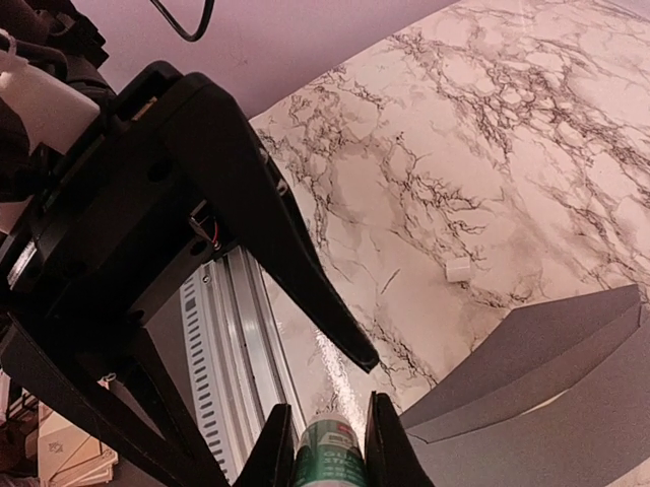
From this vantage point, how far off is pixel (x=580, y=400)? About 18.3 cm.
From this vantage point, how far off is pixel (x=339, y=356)? About 29.9 cm.
From this vantage point, how far off is pixel (x=182, y=91)? About 7.8 cm.
